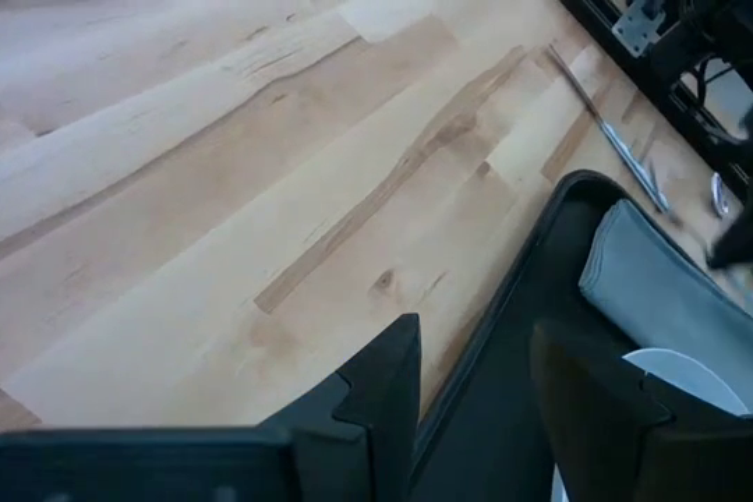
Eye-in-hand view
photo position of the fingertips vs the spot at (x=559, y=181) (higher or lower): Lower.
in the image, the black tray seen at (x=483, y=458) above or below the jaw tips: Below.
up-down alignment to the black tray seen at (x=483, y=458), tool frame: 15.9 cm down.
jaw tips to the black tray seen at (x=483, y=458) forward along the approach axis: 12.4 cm.
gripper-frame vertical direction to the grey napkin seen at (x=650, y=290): Down.
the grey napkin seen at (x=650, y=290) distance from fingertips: 36.0 cm.
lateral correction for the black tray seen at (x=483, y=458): Right.
